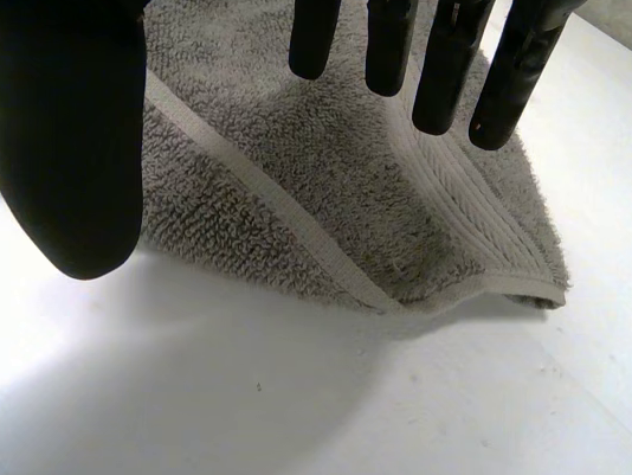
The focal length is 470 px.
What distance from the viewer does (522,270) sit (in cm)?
17.5

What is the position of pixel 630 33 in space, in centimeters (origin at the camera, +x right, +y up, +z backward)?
(38.4, 24.9, -55.9)

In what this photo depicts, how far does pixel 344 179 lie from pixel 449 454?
0.322 ft

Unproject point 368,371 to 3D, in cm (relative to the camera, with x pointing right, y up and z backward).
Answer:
(1.6, -4.2, -14.7)

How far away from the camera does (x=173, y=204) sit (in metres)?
0.147

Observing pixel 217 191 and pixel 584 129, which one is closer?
pixel 217 191

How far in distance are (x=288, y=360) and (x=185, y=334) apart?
0.031 meters

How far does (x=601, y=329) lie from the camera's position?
0.202 meters

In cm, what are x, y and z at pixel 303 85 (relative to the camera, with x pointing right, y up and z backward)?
(-0.5, 6.3, -19.2)

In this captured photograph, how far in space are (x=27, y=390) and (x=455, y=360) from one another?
0.419 feet

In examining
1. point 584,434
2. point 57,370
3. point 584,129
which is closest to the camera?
point 57,370

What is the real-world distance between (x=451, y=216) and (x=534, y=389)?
68 millimetres

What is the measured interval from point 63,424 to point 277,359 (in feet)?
0.186

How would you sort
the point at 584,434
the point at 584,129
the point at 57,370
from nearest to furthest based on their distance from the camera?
the point at 57,370
the point at 584,434
the point at 584,129

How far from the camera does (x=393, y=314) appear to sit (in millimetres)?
163

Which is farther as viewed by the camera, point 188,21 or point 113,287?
point 188,21

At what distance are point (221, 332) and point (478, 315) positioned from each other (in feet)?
0.323

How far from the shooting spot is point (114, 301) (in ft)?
0.427

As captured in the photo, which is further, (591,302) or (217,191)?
(591,302)

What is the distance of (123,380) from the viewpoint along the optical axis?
12.0cm

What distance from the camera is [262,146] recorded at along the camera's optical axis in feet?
0.562

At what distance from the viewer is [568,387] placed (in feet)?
0.573

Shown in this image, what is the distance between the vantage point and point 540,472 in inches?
5.84
